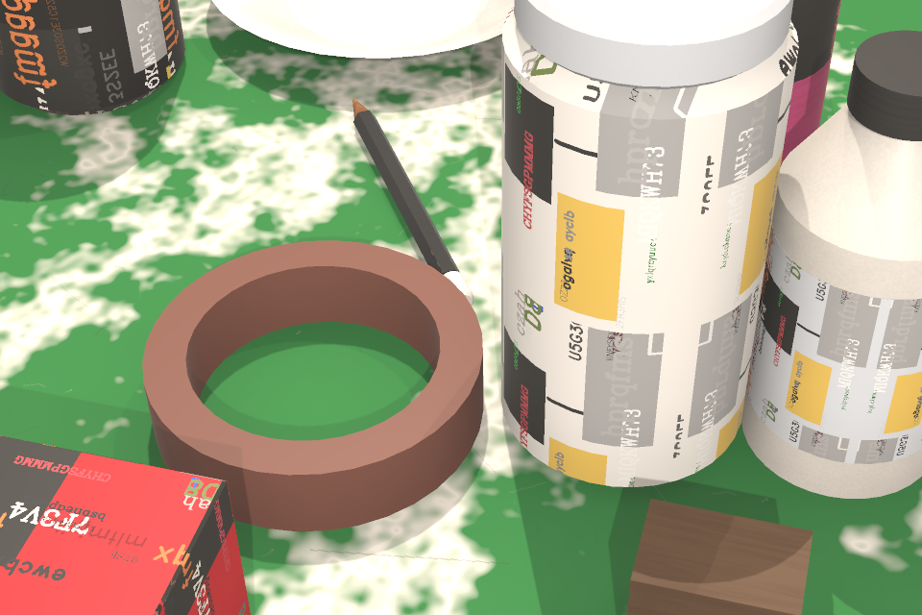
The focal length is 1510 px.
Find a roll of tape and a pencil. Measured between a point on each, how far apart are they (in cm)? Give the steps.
Roll of tape: pixel (329, 467), depth ≈ 41.7 cm
Pencil: pixel (407, 198), depth ≈ 53.2 cm
Difference across the image ≈ 8.4 cm
Depth difference = 53.2 − 41.7 = 11.5 cm
Straight-line distance = √(difference across the image² + depth difference²) = √(8.4² + 11.5²) = 14.2 cm
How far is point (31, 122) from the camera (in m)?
0.585
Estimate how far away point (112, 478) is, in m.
0.359
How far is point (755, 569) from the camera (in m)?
0.371
